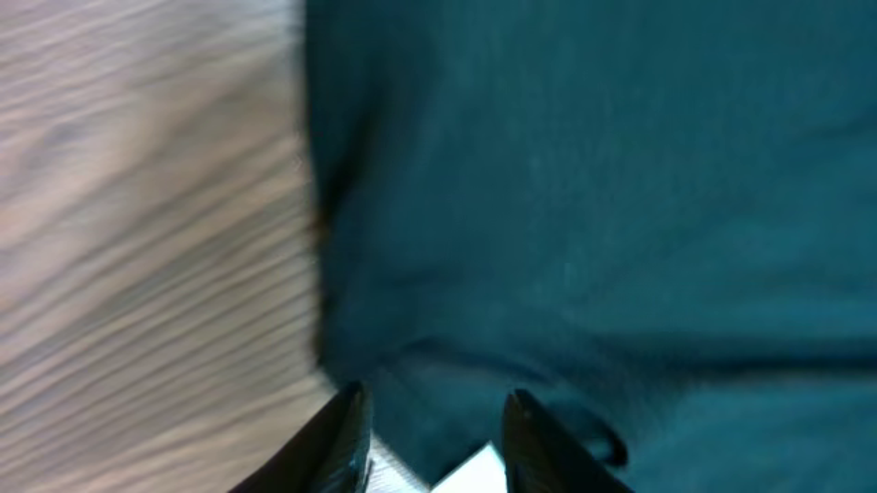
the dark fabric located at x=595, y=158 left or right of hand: Right
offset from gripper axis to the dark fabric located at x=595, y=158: Right 2 in and up 1 in
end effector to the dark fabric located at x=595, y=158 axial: 4 in
